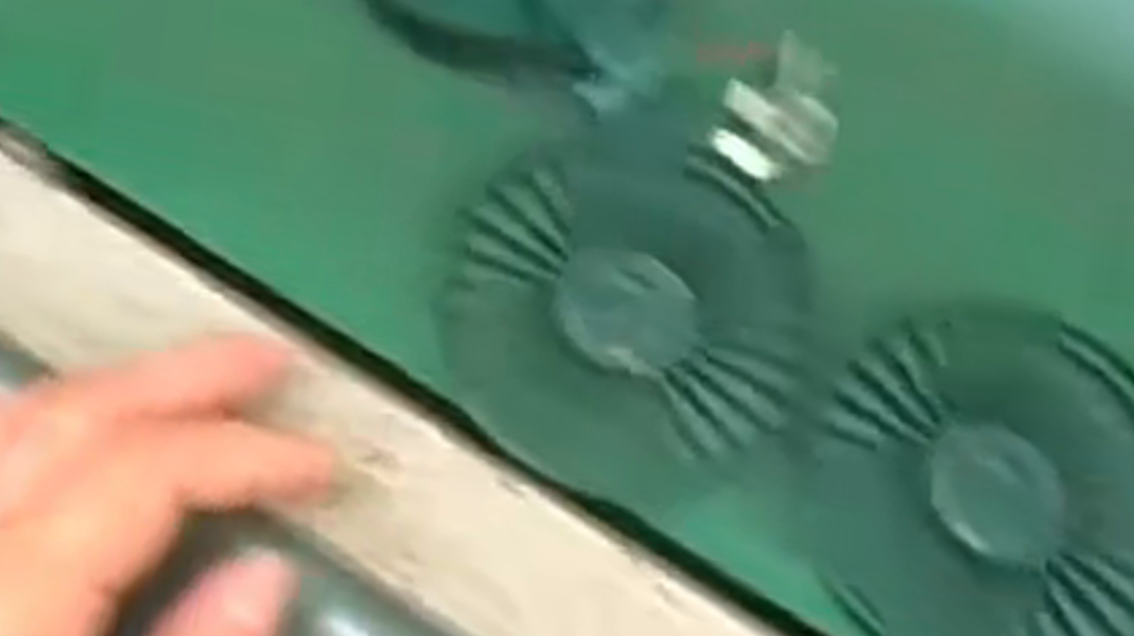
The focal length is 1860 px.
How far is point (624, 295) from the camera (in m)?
0.43
